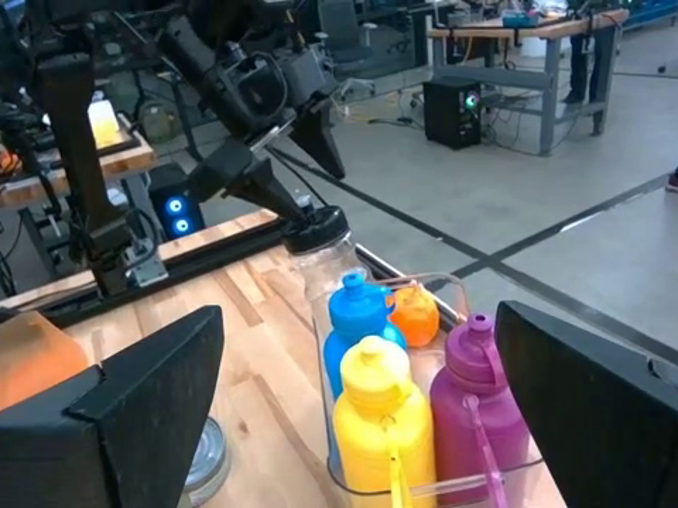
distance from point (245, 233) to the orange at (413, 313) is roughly 0.4 metres
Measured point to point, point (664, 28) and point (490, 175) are 3.9 metres apart.
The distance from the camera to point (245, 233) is 0.9 metres.
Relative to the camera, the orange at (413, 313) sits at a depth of 0.6 metres.
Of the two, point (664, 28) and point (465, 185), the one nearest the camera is point (465, 185).
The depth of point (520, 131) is 3.5 metres.
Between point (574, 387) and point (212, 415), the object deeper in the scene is point (212, 415).
